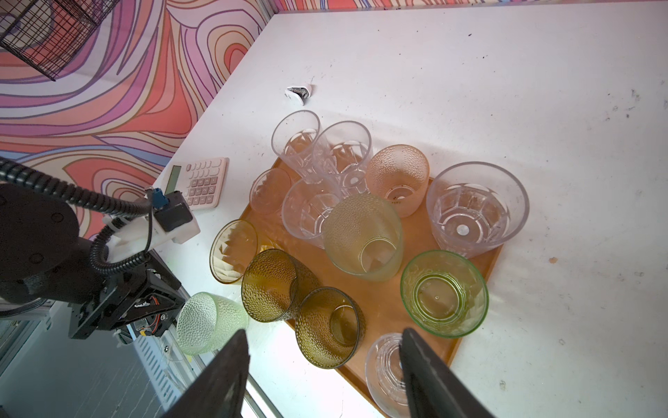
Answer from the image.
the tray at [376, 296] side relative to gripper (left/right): right
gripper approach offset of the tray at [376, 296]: 6.5 in
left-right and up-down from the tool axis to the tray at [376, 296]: right by 3.1 in; down by 5.9 in
